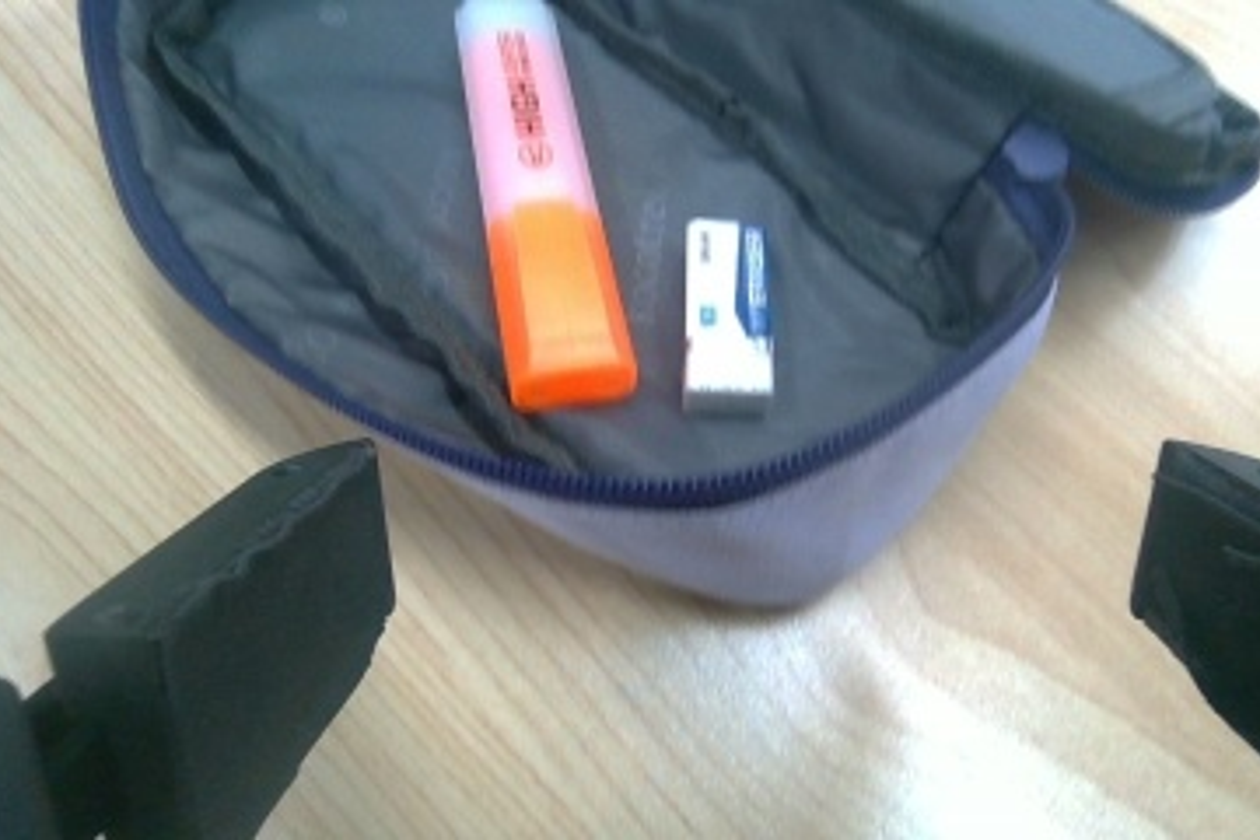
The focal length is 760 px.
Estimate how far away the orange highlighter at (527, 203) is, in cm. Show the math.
Actual size ≈ 2.3 cm
Edge pixels: (484, 210), (591, 194)
Size in pixels = √((591 - 484)² + (210 - 194)²) = 108 px
Distance = focal length × actual size / size in pixels = 760 × 2.3 / 108 = 16.2 cm
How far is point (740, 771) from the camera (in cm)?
13.4
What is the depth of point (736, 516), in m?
0.117
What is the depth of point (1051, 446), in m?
0.169
